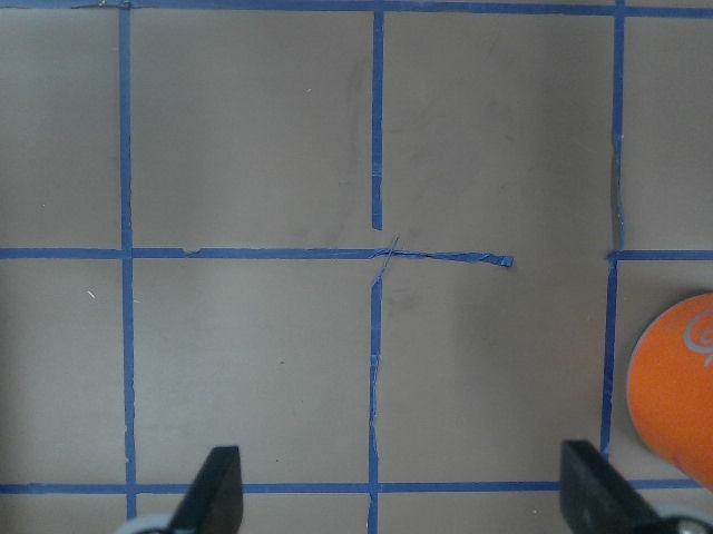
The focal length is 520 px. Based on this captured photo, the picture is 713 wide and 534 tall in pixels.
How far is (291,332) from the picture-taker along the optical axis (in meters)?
0.511

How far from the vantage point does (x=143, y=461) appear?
1.693ft

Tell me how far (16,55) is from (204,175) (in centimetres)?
20.9

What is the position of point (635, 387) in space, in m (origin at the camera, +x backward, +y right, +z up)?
(-0.498, 0.268, -0.115)

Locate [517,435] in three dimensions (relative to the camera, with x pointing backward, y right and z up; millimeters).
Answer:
(-525, 162, -170)

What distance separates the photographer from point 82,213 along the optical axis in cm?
49.8

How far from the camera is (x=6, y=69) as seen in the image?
487mm

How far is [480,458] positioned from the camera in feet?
1.725

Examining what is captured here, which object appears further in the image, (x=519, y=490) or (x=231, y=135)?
(x=519, y=490)

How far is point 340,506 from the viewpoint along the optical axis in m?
0.524

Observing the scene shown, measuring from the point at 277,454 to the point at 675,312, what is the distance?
412 millimetres

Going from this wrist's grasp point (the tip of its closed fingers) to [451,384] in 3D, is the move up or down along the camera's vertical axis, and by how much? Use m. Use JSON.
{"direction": "down", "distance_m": 0.059}

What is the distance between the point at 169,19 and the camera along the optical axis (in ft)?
1.600

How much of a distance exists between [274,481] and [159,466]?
0.115 metres

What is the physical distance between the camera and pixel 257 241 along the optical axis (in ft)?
1.654

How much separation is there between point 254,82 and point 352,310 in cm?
23.9

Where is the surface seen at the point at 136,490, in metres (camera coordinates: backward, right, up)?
(-0.518, -0.222, -0.223)

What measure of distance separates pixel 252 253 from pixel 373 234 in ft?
0.393

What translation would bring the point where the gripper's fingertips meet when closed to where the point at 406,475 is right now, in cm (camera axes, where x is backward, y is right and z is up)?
(-36.4, 3.7, -15.2)

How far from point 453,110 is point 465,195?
0.270 feet

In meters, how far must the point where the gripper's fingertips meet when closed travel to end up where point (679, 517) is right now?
0.076

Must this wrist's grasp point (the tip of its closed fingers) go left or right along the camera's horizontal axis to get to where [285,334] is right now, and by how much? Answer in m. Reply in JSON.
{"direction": "left", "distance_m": 0.083}

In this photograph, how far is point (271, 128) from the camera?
0.497m
